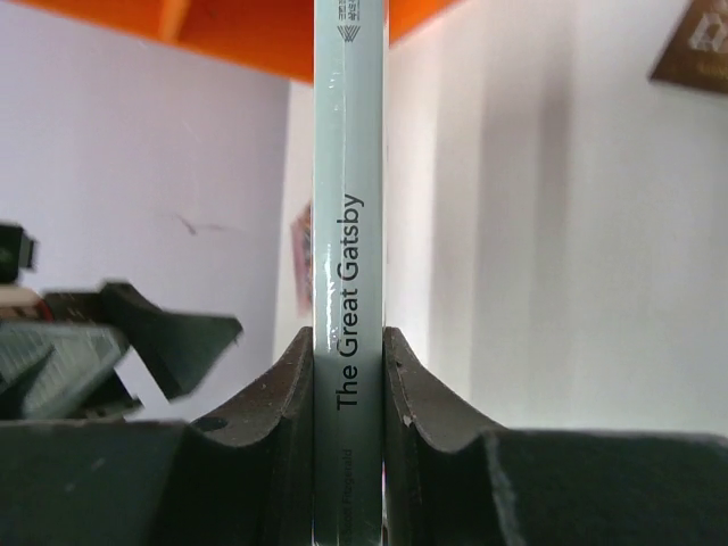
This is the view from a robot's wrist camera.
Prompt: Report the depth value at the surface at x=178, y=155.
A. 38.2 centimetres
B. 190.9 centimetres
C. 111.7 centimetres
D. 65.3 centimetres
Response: D

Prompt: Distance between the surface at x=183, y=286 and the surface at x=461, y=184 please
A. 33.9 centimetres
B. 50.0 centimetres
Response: B

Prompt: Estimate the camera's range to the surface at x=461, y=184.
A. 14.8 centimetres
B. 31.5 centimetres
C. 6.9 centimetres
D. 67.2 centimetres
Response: B

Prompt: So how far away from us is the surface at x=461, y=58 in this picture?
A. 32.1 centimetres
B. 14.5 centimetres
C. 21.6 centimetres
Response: A

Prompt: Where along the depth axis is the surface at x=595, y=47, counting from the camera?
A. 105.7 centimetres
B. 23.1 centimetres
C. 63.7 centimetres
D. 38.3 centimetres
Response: B

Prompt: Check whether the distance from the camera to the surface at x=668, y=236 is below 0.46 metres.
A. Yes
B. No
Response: A

